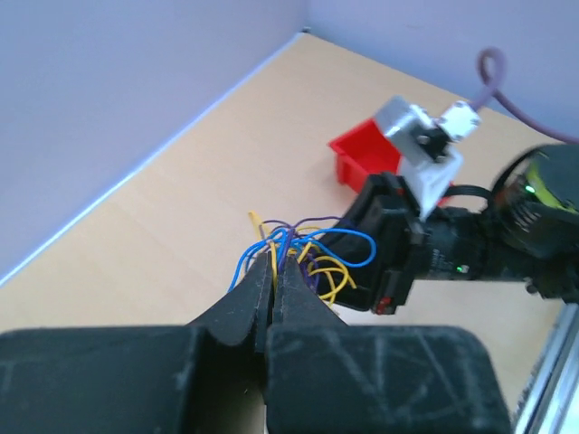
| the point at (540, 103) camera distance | 65.3 centimeters |
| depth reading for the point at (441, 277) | 27.8 centimeters |
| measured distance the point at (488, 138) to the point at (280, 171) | 39.3 centimeters |
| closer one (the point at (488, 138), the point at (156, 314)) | the point at (156, 314) |
